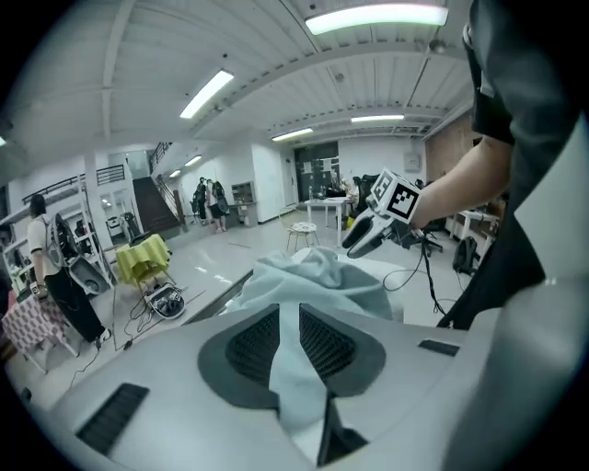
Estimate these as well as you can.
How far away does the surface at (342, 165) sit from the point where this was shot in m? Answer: 4.58 m from the camera.
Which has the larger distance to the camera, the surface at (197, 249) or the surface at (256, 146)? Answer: The surface at (256, 146), by depth.
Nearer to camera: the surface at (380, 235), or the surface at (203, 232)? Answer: The surface at (380, 235) is closest.
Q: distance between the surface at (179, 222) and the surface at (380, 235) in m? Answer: approx 6.20 m
